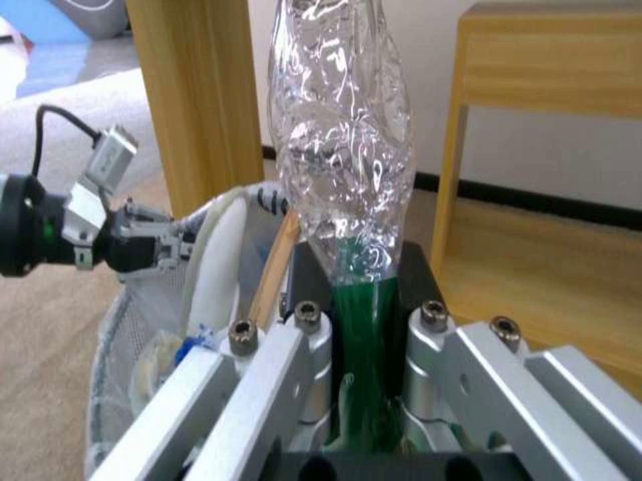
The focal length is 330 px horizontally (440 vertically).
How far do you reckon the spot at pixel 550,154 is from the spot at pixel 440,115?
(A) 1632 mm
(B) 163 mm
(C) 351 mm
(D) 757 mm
(C) 351 mm
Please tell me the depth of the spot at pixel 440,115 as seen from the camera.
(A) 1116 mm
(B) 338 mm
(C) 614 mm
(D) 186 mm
(A) 1116 mm
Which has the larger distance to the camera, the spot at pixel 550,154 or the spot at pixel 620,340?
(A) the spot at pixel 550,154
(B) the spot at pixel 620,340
(A) the spot at pixel 550,154
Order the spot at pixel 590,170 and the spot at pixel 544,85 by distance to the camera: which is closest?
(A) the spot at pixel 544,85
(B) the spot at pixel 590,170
(A) the spot at pixel 544,85
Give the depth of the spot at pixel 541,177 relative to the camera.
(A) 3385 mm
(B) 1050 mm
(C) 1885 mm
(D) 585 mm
(B) 1050 mm
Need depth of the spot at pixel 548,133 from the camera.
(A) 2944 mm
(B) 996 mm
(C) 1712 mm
(B) 996 mm
